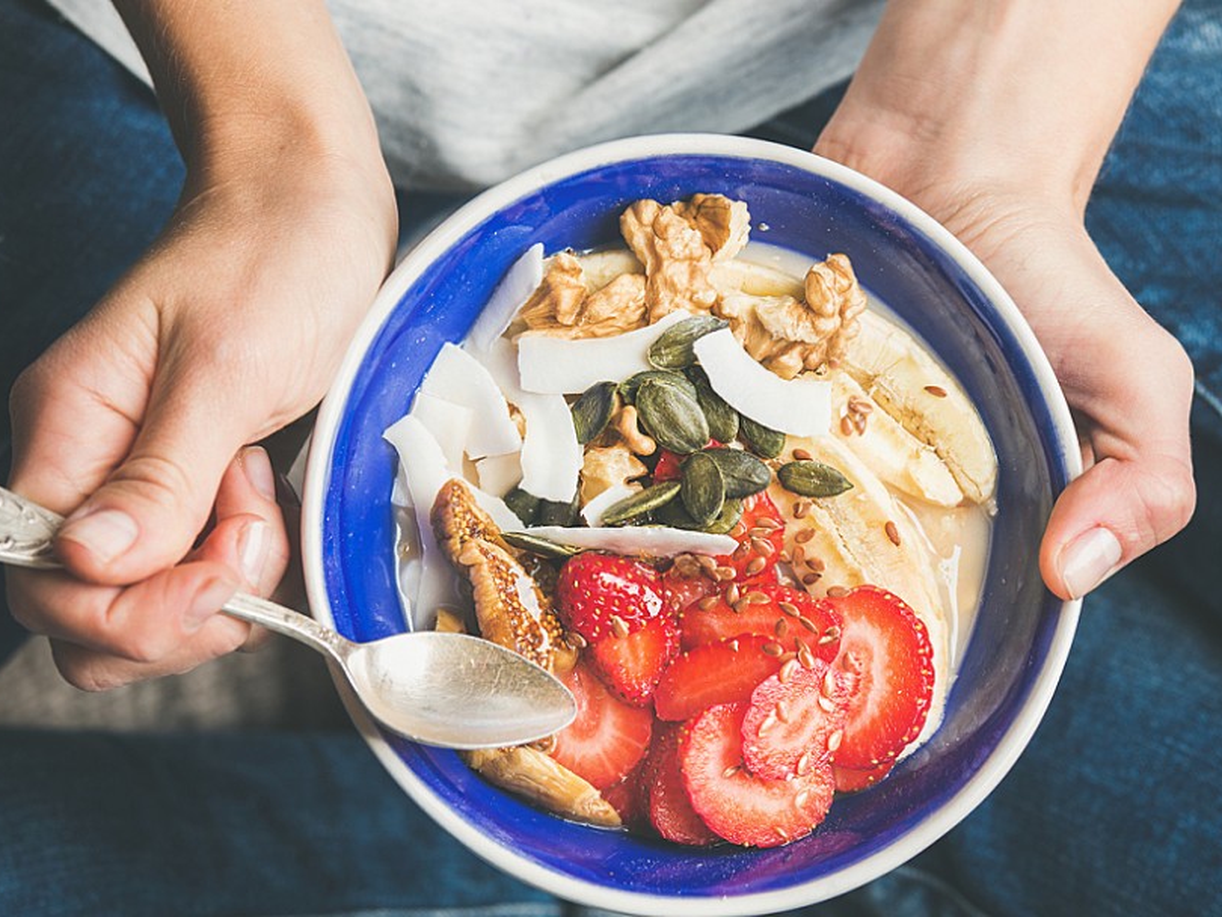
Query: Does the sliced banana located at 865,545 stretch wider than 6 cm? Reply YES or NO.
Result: NO
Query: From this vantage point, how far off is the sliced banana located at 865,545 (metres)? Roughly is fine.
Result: 0.37 m
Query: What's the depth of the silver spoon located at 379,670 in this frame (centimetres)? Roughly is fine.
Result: 35 cm
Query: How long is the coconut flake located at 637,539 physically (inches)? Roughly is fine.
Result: 2 in
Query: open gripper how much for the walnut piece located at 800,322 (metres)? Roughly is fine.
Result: 0.02 m
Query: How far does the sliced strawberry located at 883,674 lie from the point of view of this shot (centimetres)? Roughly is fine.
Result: 35 cm
